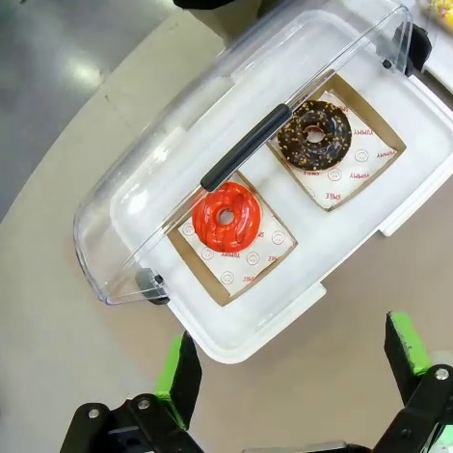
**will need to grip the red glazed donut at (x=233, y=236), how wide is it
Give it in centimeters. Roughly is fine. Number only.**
9

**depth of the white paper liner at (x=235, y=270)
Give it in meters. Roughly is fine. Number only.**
0.47

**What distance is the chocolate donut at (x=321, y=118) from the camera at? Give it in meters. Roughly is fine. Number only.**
0.42

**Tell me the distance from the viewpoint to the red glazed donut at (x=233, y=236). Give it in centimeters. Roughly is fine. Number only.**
44

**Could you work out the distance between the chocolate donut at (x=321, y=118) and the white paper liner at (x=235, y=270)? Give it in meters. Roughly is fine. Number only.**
0.23

